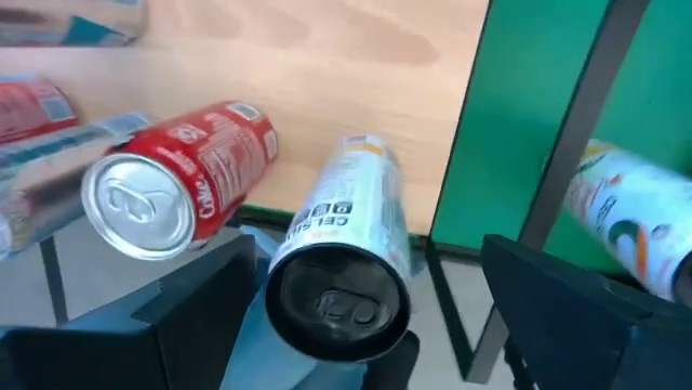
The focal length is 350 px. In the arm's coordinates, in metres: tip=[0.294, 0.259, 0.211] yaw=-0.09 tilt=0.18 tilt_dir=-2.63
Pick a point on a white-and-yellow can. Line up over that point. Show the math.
White-and-yellow can: pixel (344, 255)
Going straight down, the gripper lands at: (393, 124)
Gap right in the picture ≈ -0.013 m
Gap up in the picture ≈ -0.012 m
Picture right, in the arm's axes = (cos(yaw), sin(yaw)) = (cos(-0.09), sin(-0.09)) = (0.996, -0.090)
Picture up, in the arm's axes = (-sin(yaw), cos(yaw)) = (0.090, 0.996)
Move = gap right · picture right + gap up · picture up = -0.013 · (0.996, -0.090) + (-0.012) · (0.090, 0.996) = (-0.014, -0.011) m
Goal = tip + move = (0.294, 0.259) + (-0.014, -0.011) = (0.280, 0.248) m
Length of the move = √((-0.014)² + (-0.011)²) = 0.018 m
Already lined up (within 0.02 m)? 0.018 < 0.02, so yes
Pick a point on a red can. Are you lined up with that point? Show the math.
Red can: pixel (178, 190)
Going straight down, the gripper lands at: (393, 124)
Gap right in the picture ≈ -0.089 m
Gap up in the picture ≈ -0.001 m
Picture right, in the arm's axes = (cos(yaw), sin(yaw)) = (cos(-0.09), sin(-0.09)) = (0.996, -0.090)
Picture up, in the arm's axes = (-sin(yaw), cos(yaw)) = (0.090, 0.996)
Move = gap right · picture right + gap up · picture up = -0.089 · (0.996, -0.090) + (-0.001) · (0.090, 0.996) = (-0.089, 0.007) m
Goal = tip + move = (0.294, 0.259) + (-0.089, 0.007) = (0.205, 0.266) m
Length of the move = √((-0.089)² + 0.007²) = 0.089 m
Lined up (within 0.02 m)? 0.089 ≥ 0.02, so no
